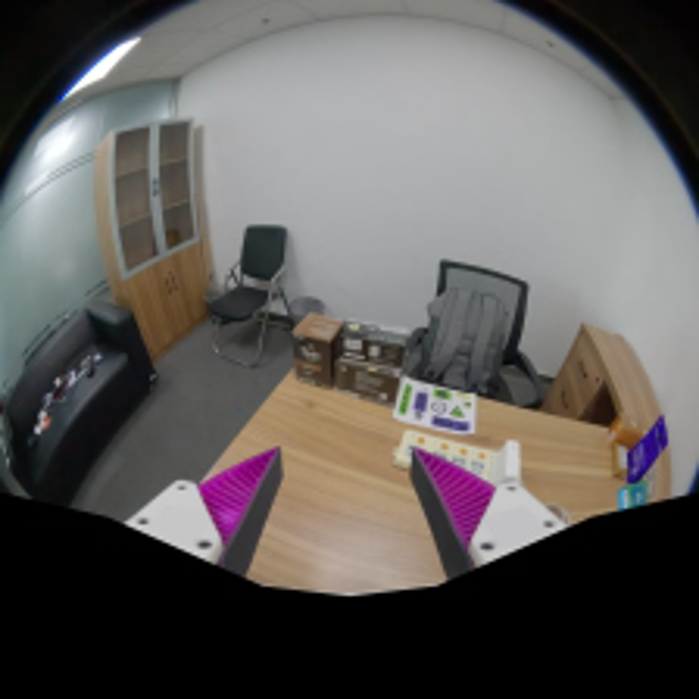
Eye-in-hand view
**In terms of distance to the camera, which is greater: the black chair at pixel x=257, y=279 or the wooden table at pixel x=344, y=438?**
black chair

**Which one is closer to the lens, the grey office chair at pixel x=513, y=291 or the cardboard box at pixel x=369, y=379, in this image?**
cardboard box

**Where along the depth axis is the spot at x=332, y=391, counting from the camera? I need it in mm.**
644

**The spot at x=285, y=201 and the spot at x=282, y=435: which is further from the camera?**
spot at x=285, y=201

